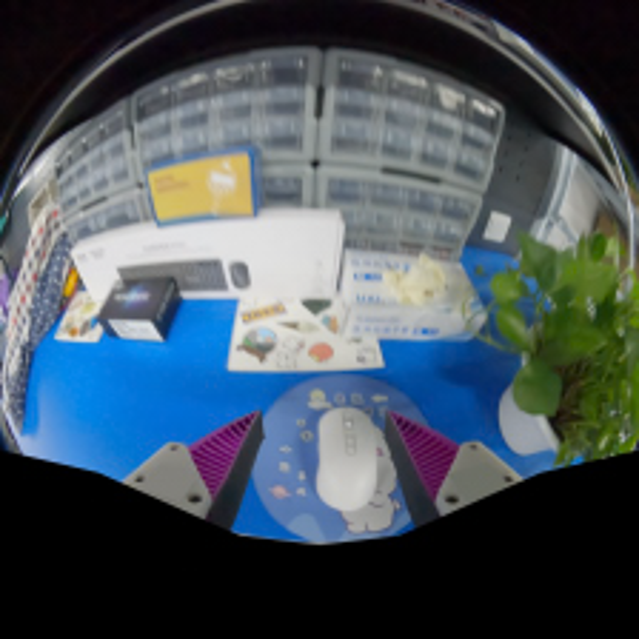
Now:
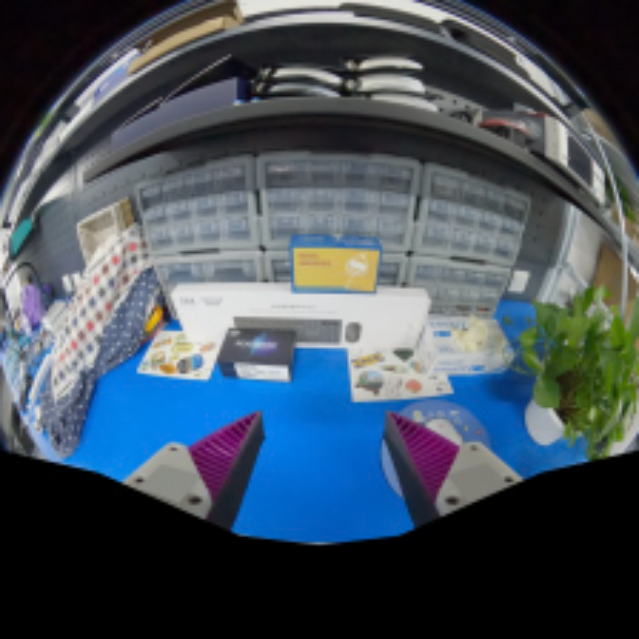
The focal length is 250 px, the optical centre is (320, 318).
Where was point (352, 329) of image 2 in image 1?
[238, 271]
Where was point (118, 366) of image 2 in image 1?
[45, 335]
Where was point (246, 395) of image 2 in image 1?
[122, 357]
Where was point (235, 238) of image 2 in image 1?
[118, 181]
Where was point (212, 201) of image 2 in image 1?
[99, 149]
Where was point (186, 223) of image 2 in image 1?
[85, 179]
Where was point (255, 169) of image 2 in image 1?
[130, 106]
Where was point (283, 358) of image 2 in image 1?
[151, 311]
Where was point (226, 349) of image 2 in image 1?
[108, 305]
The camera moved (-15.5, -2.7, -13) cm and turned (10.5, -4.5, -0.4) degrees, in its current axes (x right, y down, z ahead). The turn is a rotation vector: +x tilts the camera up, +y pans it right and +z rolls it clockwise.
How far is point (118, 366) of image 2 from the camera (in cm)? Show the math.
In image 1: (45, 335)
Lens distortion: too large to triangulate
Depth by eye: about 46.3 cm
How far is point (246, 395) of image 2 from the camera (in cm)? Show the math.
In image 1: (122, 357)
Lens distortion: too large to triangulate
Depth by eye: about 43.8 cm
